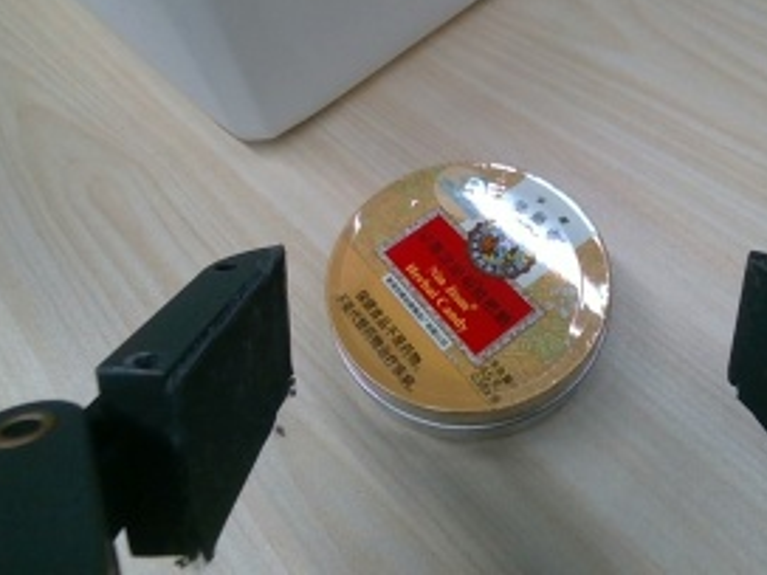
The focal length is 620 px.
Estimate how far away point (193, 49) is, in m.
0.167
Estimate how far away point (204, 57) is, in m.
0.169
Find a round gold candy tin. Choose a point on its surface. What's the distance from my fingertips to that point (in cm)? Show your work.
Where the fingertips would meet: pixel (498, 272), depth: about 11.2 cm
Round gold candy tin: pixel (469, 260), depth: about 15.5 cm
Ahead = object depth - fingertip depth = 15.5 - 11.2 = 4.3 cm
Right of the fingertips: about -0.4 cm
Down from the fingertips: about 0.0 cm
Straight-line distance = sqrt(ahead^2 + right^2 + down^2) = sqrt(4.3^2 + (-0.4)^2 + 0.0^2) = 4.3 cm
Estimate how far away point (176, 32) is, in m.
0.165
